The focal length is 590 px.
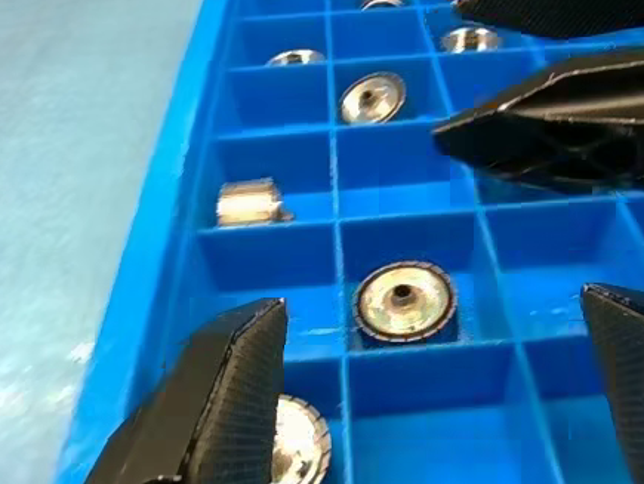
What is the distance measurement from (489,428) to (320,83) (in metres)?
0.184

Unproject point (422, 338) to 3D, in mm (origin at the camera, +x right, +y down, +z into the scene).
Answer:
(33, 31, 188)

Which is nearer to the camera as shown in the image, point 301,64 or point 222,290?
point 222,290

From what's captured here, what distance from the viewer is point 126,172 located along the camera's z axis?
0.300 meters

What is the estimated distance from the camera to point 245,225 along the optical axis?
20.8cm

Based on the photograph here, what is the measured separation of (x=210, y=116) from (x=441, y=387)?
0.149 meters

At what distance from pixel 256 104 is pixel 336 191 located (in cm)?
10.3

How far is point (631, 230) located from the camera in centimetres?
18.9

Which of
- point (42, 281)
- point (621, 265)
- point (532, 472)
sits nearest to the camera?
point (532, 472)

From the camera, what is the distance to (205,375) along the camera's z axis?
0.255 feet

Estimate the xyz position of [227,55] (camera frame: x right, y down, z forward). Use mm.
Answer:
(-46, -93, 291)

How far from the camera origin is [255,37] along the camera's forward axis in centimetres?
32.9

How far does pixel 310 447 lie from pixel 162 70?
28.0 cm

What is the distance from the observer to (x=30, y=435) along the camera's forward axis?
205 millimetres

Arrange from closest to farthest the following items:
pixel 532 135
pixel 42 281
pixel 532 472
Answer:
pixel 532 135
pixel 532 472
pixel 42 281

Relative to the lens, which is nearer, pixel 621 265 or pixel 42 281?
pixel 621 265

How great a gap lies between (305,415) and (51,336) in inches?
4.73

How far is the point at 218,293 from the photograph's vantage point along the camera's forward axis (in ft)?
0.745

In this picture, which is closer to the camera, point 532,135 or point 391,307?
point 532,135

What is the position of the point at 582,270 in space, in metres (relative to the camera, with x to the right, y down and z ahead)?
(0.102, 0.011, 0.219)

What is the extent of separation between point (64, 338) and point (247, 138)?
106mm

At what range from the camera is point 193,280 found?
200 millimetres

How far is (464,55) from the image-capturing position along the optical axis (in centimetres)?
28.1
